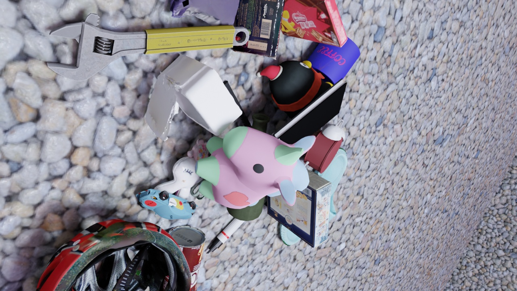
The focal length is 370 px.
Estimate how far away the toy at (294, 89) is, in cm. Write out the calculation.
Endpoints: (277, 106), (320, 72)
Real span ≈ 10.1 cm
Span in pixels = √((320 − 277)² + (106 − 72)²) = 55 px
Depth = focal length × real span ÷ span in pixels = 370 × 10.1 ÷ 55 = 67.9 cm
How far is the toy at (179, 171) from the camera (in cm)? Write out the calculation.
Endpoints: (203, 140), (161, 191)
Real span ≈ 11.3 cm
Span in pixels = √((203 − 161)² + (191 − 140)²) = 66 px
Depth = focal length × real span ÷ span in pixels = 370 × 11.3 ÷ 66 = 63.3 cm
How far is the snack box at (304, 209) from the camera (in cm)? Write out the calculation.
Endpoints: (311, 171), (311, 246)
Real span ≈ 15.1 cm
Span in pixels = 246 − 171 = 75 px
Depth = focal length × real span ÷ span in pixels = 370 × 15.1 ÷ 75 = 74.5 cm
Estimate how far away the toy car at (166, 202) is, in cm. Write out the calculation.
Endpoints: (136, 194), (192, 215)
Real span ≈ 9.9 cm
Span in pixels = √((192 − 136)² + (215 − 194)²) = 60 px
Depth = focal length × real span ÷ span in pixels = 370 × 9.9 ÷ 60 = 61.0 cm
